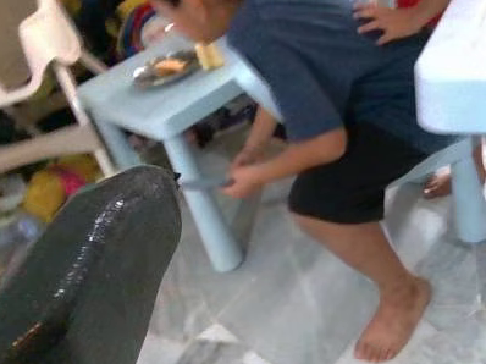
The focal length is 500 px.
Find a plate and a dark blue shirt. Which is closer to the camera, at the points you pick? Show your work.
Plate: at (147, 77), depth ≈ 120.0 cm
Dark blue shirt: at (329, 75), depth ≈ 80.7 cm
Depths: 80.7 < 120.0
Closer to the camera: dark blue shirt
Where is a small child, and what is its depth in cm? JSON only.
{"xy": [280, 29], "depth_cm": 76.8}
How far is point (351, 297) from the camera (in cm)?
110.9
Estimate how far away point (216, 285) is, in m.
1.24
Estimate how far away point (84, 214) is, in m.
0.07
